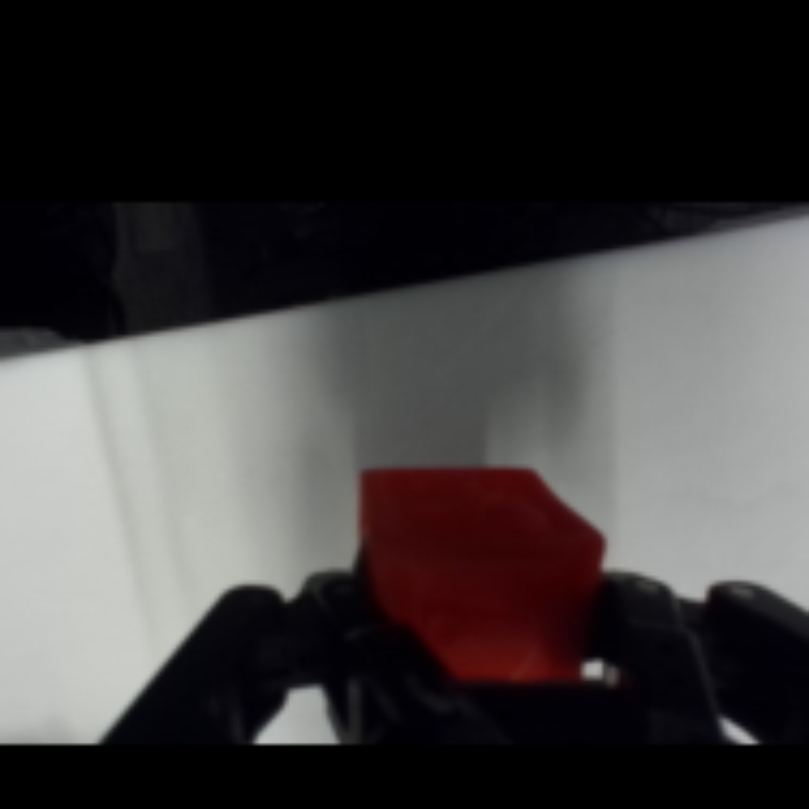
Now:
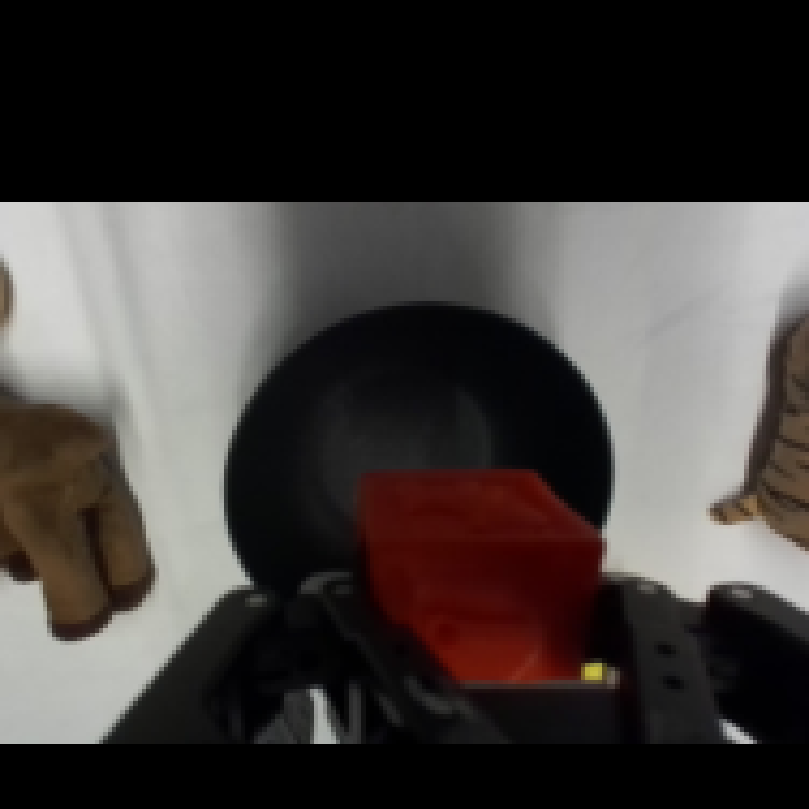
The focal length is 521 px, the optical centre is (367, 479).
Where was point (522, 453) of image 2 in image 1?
out of view
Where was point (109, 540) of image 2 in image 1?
out of view
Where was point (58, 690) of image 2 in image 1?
out of view
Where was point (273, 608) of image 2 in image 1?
on the gripper
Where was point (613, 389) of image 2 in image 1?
out of view
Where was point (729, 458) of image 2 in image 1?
out of view
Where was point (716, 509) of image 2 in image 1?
out of view
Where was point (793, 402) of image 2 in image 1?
out of view
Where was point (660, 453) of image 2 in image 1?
out of view
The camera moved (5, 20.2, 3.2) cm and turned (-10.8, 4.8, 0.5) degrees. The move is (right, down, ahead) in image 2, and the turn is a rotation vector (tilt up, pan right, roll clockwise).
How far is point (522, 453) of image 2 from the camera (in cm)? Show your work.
In image 1: out of view, so can't triangulate
Depth by eye ≈ 27.5 cm
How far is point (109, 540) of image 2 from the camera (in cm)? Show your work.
In image 1: out of view, so can't triangulate
Depth by eye ≈ 27.9 cm
